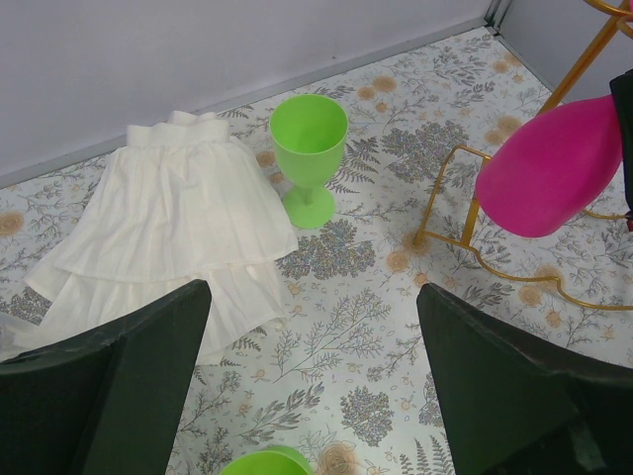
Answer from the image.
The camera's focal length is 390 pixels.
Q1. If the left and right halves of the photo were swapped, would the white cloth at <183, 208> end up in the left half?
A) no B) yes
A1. A

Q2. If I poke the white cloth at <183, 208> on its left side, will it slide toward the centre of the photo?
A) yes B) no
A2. A

